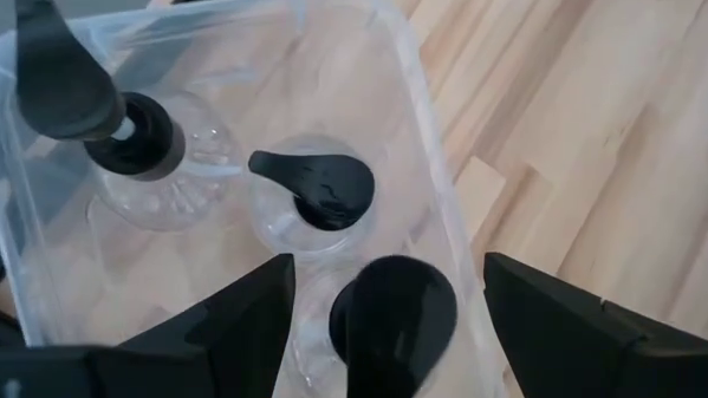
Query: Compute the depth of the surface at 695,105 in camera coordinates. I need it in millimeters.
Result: About 411 millimeters from the camera.
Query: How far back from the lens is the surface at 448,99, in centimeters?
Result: Estimated at 35.2 centimeters.
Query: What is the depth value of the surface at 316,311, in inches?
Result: Maybe 12.3 inches.
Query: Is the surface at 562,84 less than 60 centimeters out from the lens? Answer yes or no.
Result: yes
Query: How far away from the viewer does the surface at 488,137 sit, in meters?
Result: The camera is 0.358 meters from the surface at 488,137.
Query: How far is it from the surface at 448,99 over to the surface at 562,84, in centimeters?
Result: Approximately 12.5 centimeters.
